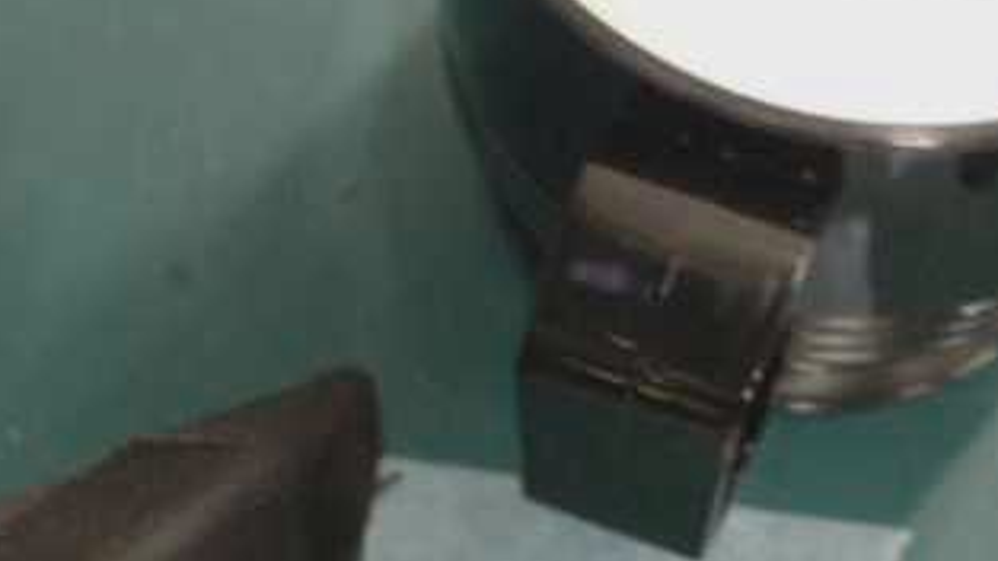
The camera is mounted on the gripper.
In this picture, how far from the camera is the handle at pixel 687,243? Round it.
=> Roughly 13 cm
